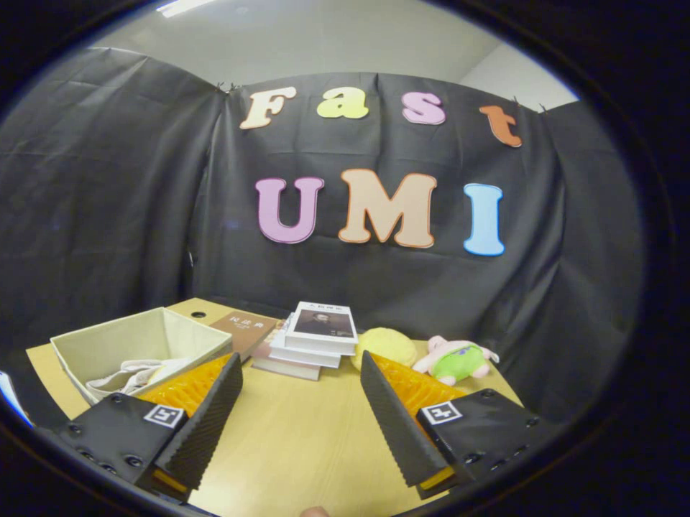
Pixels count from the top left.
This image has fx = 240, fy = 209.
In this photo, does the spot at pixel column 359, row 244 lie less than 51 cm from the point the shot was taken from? nope
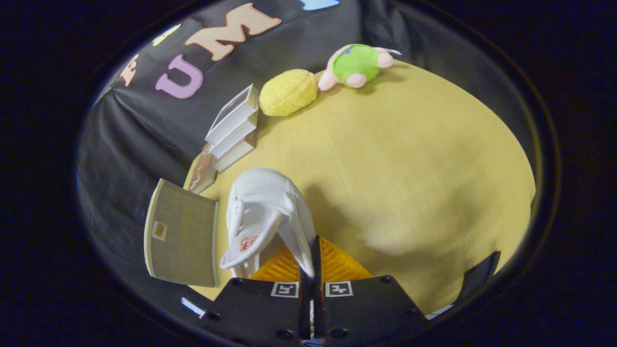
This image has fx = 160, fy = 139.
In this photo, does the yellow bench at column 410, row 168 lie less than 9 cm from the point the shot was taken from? nope
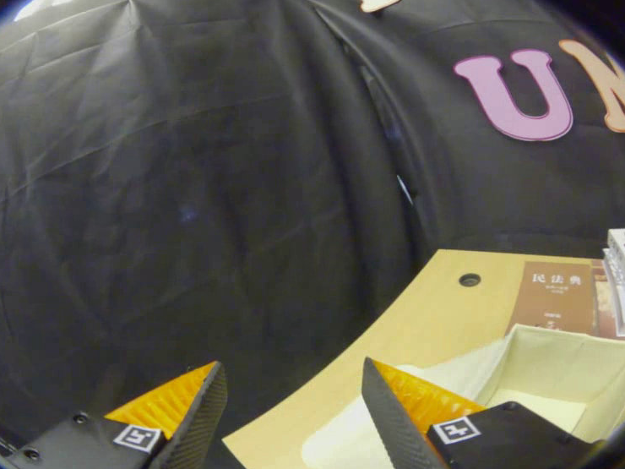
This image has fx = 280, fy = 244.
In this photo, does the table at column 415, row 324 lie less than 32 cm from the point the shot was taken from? nope
